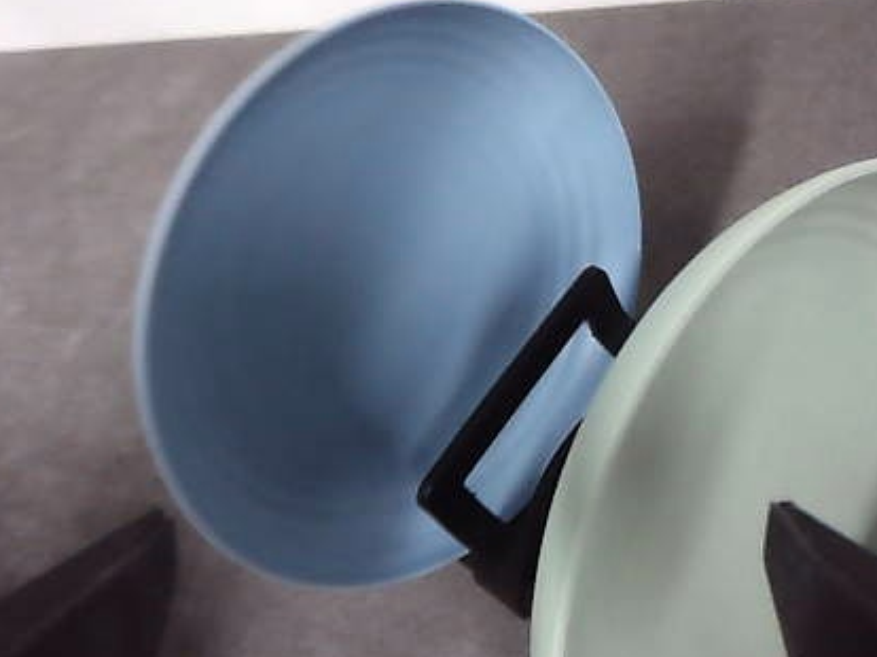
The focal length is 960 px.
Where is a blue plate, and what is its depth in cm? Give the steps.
Pixel: (392, 200)
Edge pixels: (201, 530), (546, 29)
Span in pixels = √((546 − 201)² + (530 − 29)²) = 608 px
Real span ≈ 19.5 cm
Depth = focal length × real span ÷ span in pixels = 960 × 19.5 ÷ 608 = 30.8 cm
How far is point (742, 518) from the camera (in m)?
0.26
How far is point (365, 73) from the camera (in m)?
0.30
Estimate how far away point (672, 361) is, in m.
0.22
